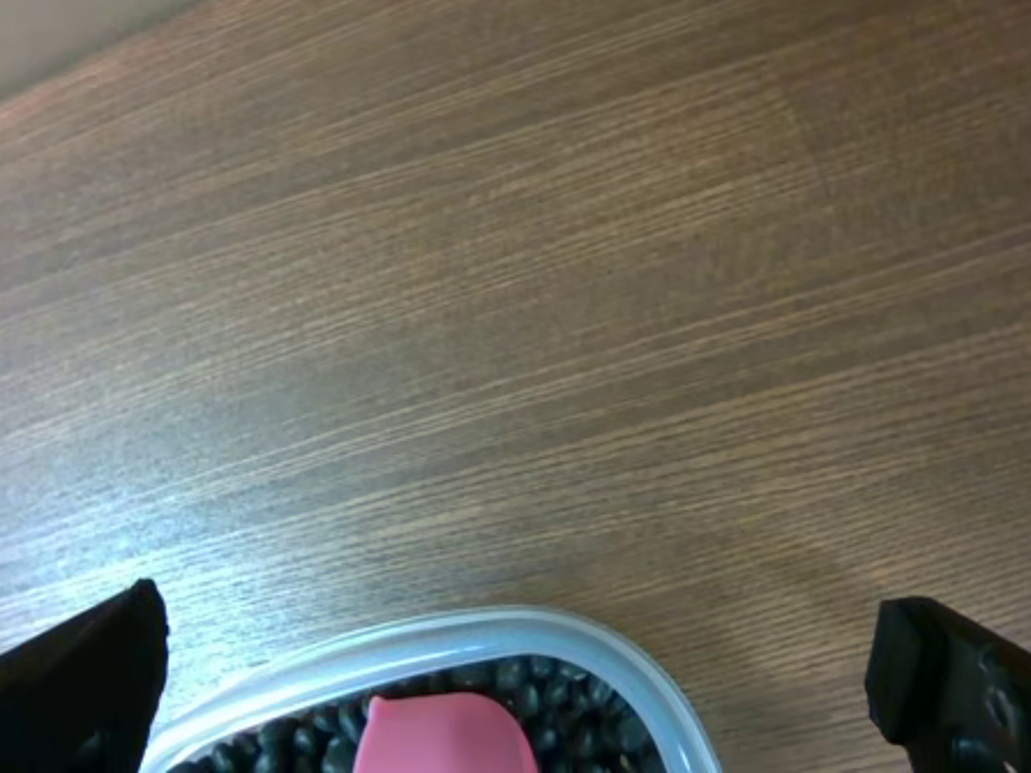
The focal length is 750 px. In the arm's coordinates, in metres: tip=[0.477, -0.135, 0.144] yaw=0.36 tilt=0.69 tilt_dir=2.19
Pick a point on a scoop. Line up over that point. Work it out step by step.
Scoop: pixel (446, 737)
Spot straight below the gripper: (631, 573)
Error right in the picture ≈ -0.042 m
Error up in the picture ≈ -0.038 m
Picture right, in the arm's axes = (cos(yaw), sin(yaw)) = (cos(0.36), sin(0.36)) = (0.936, 0.352)
Picture up, in the arm's axes = (-sin(yaw), cos(yaw)) = (-0.352, 0.936)
Move = error right × picture right + error up × picture up = -0.042 × (0.936, 0.352) + (-0.038) × (-0.352, 0.936) = (-0.026, -0.050) m
Target = tip + move = (0.477, -0.135) + (-0.026, -0.050) = (0.451, -0.185) m
Length of the move = √((-0.026)² + (-0.050)²) = 0.056 m
Already lined up (within 0.02 m)? 0.056 ≥ 0.02, so no
